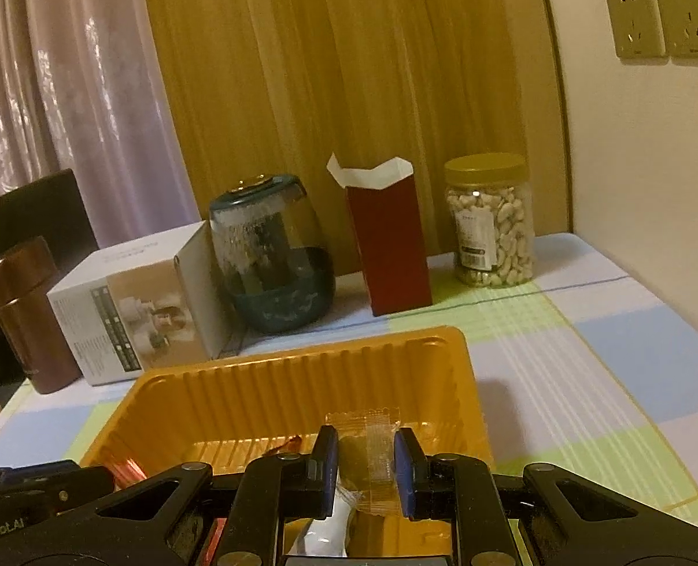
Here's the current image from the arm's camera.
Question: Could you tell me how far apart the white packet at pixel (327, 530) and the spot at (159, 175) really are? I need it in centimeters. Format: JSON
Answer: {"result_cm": 139}

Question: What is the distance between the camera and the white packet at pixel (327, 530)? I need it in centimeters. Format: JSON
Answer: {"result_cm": 21}

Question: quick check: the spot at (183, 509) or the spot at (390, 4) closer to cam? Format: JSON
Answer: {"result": "spot at (183, 509)"}

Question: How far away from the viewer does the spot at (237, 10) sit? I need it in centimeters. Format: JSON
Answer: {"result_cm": 45}

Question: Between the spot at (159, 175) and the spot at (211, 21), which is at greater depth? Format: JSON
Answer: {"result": "spot at (159, 175)"}

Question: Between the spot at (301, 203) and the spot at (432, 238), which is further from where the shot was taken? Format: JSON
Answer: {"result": "spot at (432, 238)"}

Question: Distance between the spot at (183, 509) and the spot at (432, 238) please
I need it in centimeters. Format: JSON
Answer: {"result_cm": 53}

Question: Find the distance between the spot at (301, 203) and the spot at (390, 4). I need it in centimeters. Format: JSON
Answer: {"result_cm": 28}

